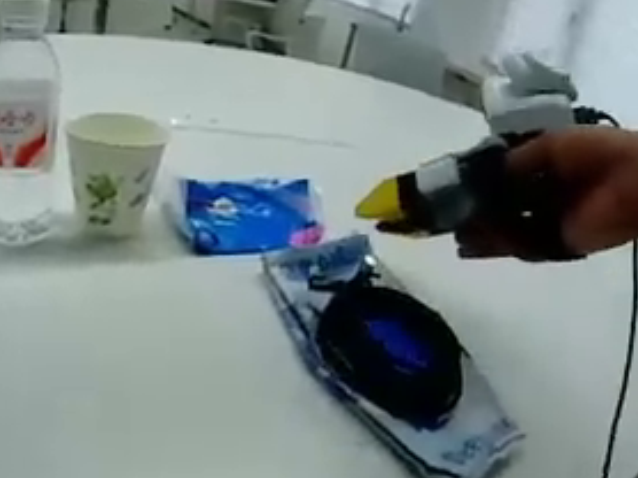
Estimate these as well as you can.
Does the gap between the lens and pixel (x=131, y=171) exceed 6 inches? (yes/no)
yes
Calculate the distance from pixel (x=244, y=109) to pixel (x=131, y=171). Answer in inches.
17.0 inches
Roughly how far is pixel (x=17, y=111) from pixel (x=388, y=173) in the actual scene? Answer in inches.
19.9 inches
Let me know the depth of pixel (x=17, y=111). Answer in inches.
9.7 inches
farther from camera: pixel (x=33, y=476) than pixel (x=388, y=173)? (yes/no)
no
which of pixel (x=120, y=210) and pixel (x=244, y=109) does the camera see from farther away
pixel (x=244, y=109)
